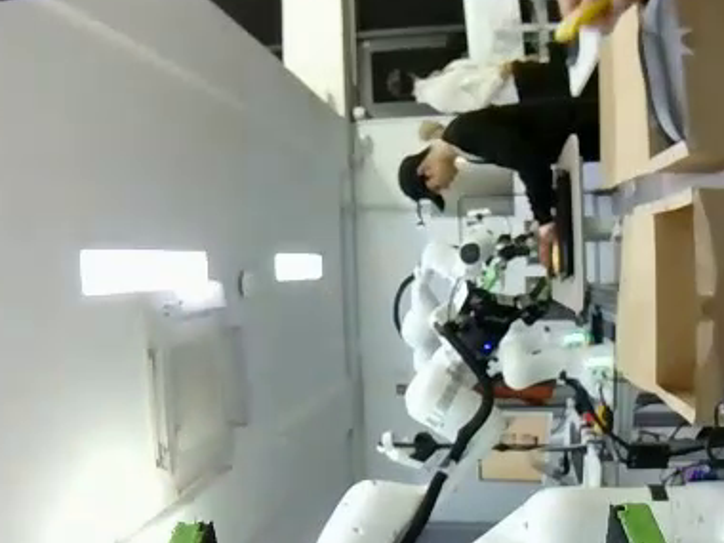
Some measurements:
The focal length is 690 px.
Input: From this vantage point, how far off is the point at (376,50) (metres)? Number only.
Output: 6.378
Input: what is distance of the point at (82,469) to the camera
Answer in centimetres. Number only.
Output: 235.8
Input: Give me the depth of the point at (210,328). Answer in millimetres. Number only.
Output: 3424
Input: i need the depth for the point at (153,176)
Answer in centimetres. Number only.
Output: 294.7
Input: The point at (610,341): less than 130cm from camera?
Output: No.
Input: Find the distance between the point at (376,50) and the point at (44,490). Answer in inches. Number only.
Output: 206.4
